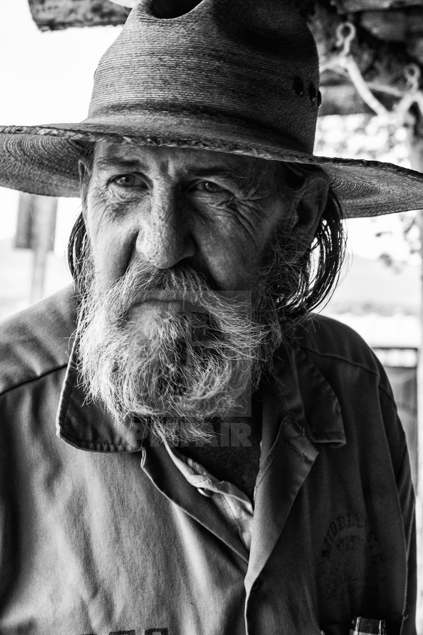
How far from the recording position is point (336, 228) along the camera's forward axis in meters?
2.04

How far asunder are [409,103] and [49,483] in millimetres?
3019

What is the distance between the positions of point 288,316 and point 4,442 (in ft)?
2.52

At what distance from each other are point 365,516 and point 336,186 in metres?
0.77

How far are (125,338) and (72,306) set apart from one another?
0.73 ft

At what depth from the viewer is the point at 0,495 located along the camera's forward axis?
143 cm

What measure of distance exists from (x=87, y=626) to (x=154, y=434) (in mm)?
382

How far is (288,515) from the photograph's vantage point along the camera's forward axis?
5.31 feet

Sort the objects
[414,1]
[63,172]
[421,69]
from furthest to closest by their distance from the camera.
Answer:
[421,69] → [414,1] → [63,172]

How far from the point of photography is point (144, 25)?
5.07 feet

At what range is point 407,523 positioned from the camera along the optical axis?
6.79 feet

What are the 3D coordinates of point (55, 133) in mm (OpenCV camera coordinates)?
(-273, -320, 1410)

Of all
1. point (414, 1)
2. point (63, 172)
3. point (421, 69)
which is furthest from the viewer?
point (421, 69)

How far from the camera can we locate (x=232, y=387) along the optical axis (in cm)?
173

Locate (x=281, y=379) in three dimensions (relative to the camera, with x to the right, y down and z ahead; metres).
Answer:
(0.16, 0.14, 1.84)

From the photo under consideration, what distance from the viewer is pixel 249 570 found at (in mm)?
1501

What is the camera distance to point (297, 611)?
1.56 meters

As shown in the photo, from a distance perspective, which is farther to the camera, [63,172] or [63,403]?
[63,172]

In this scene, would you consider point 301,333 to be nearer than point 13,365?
No

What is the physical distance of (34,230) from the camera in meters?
6.32

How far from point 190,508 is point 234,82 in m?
0.81

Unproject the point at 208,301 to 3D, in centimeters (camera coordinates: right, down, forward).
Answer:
(-1, -3, 159)

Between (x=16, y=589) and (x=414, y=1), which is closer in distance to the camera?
(x=16, y=589)
